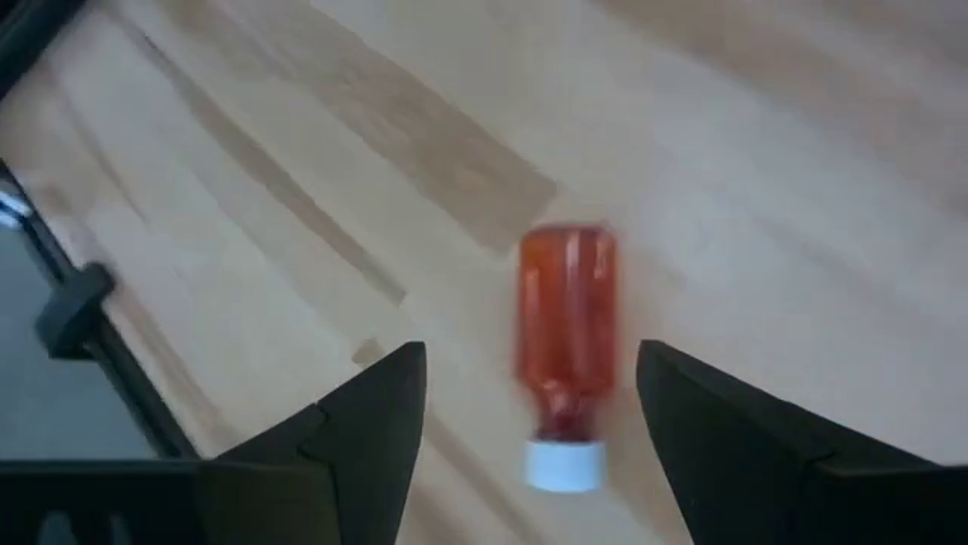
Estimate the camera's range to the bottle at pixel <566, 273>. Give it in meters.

around 0.203 m

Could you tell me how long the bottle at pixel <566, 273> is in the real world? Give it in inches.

around 4.1 in

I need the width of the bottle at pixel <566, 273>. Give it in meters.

around 0.039 m

